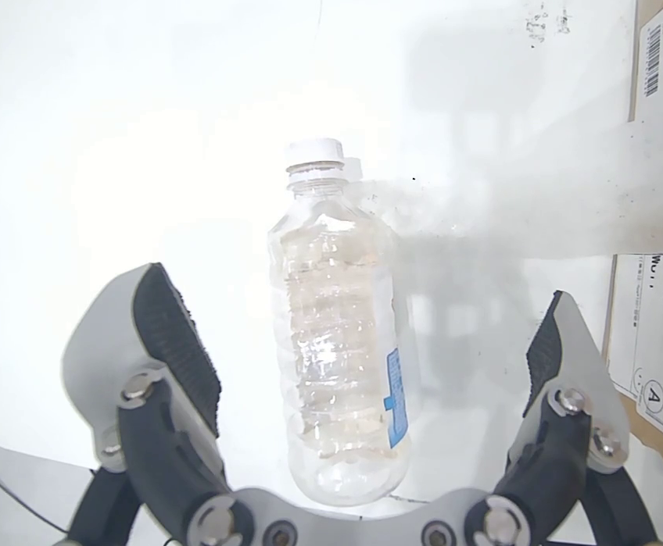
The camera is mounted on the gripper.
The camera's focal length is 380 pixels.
Q1. Report the depth value at the surface at x=447, y=440. Round it.
A1. 23 cm.

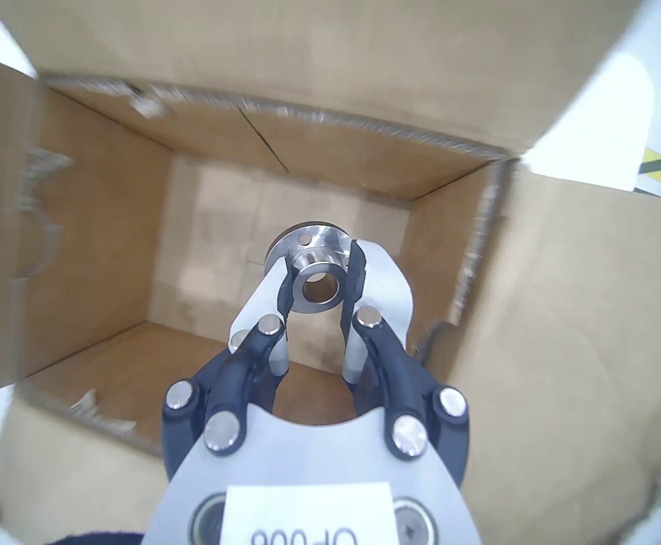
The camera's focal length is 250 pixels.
Q2. Report the depth value at the surface at x=457, y=90. Round it.
A2. 10 cm.

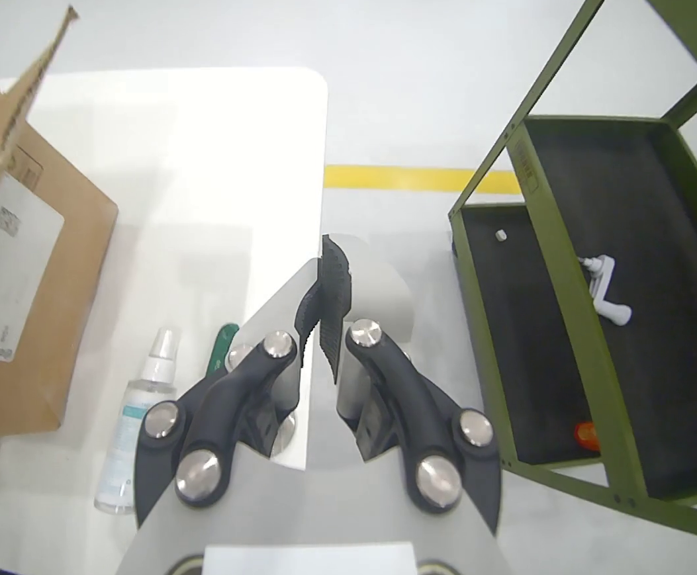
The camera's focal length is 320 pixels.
Q3. Report the depth value at the desk near x=213, y=155. Round it.
A3. 36 cm.

